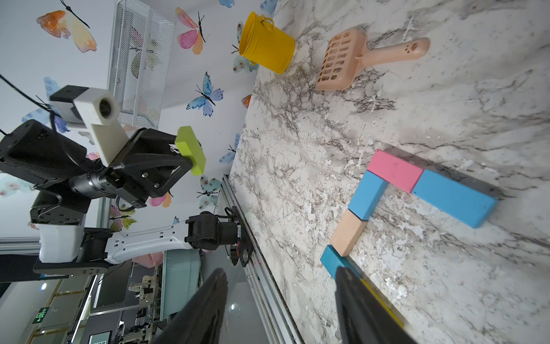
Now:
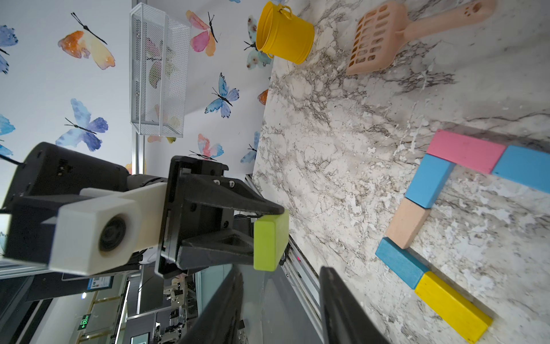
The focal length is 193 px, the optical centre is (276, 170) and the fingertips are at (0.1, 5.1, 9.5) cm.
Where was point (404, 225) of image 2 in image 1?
[345, 234]
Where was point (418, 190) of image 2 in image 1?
[357, 203]
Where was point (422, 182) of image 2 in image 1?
[361, 196]
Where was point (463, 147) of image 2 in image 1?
[393, 167]
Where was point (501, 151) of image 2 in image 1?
[419, 174]
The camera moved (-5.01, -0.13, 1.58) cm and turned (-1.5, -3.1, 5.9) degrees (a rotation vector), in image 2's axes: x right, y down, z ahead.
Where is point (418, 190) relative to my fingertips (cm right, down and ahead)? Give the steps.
Same point in image 1: (357, 203)
Lens distortion: small
Without the rotation = (357, 203) rotated by (1.5, 3.1, -5.9) degrees = (372, 189)
Disparity in x = 372 − 418 = -46 px
Pixels from centre = 372 − 276 = 96 px
Depth = (focal length × move right − pixels from centre × move ahead) / disparity = (193 × (-5.01) − 96 × 1.58) / (-46) = (-966.93 − 151.68) / (-46) = -1118.61 / (-46) = 24.3 cm
Right of the camera ≈ 18.0 cm
Down from the camera ≈ 2.3 cm
Offset = (right, down, depth) − fingertips = (18.0, 2.3, 24.3) − (0.1, 5.1, 9.5) = (17.9, -2.8, 14.8) cm
Between the fingers? no
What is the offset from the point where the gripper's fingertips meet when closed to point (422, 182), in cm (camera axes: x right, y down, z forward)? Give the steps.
Same point in image 1: (361, 196)
Lens distortion: small
Without the rotation = (361, 196) rotated by (1.5, 3.1, -5.9) degrees = (376, 182)
Disparity in x = 376 − 422 = -46 px
Pixels from centre = 376 − 276 = 100 px
Depth = (focal length × move right − pixels from centre × move ahead) / disparity = (193 × (-5.01) − 100 × 1.58) / (-46) = (-966.93 − 158) / (-46) = -1124.93 / (-46) = 24.5 cm
Right of the camera ≈ 18.7 cm
Down from the camera ≈ 1.4 cm
Offset = (right, down, depth) − fingertips = (18.7, 1.4, 24.5) − (0.1, 5.1, 9.5) = (18.6, -3.7, 15.0) cm
Between the fingers? no
